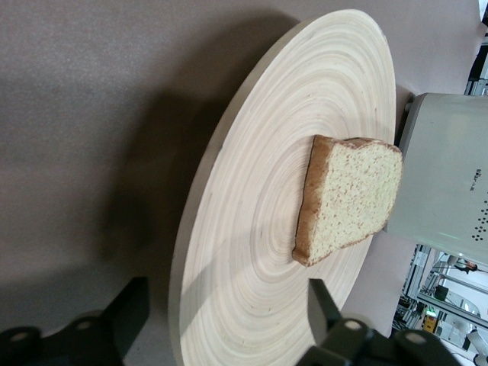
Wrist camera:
Q: In the photo, does the round light-wood plate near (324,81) appear to the left of the hand? Yes or no?
A: no
Q: The round light-wood plate: still ahead of the fingertips after they advance 0.03 m in the direction they face? Yes or no?
A: yes
